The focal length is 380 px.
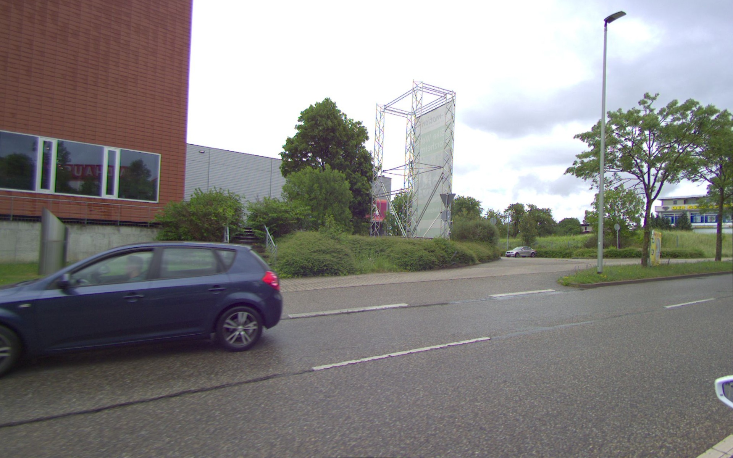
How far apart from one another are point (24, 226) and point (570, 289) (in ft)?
70.2

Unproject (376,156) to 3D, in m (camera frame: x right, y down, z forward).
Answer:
(0.51, -4.77, 24.82)

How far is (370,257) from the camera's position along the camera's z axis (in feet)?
51.9

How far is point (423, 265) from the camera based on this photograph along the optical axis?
647 inches

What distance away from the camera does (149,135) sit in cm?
2020

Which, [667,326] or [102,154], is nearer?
[667,326]

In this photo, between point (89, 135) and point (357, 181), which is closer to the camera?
point (89, 135)

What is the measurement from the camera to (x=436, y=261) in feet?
56.3

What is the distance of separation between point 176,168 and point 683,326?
876 inches

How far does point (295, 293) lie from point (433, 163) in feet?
60.5

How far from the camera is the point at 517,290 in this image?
37.1 ft

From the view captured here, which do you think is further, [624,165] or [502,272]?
[624,165]

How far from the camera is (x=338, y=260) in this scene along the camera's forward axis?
1421cm

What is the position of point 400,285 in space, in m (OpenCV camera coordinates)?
(0.94, 1.57, 11.42)

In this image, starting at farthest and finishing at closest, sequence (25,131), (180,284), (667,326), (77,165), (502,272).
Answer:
(77,165) → (25,131) → (502,272) → (667,326) → (180,284)

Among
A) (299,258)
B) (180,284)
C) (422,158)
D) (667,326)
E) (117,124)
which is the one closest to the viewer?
(180,284)

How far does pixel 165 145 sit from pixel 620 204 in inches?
1613

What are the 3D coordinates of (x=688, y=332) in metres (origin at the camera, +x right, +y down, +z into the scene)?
(5.19, 1.57, 6.11)

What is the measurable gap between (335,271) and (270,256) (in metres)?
7.81

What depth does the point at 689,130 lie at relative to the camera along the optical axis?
640 inches

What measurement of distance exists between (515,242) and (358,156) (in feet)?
119

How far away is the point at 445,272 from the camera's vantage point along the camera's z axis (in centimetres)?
1487

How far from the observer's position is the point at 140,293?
466 centimetres
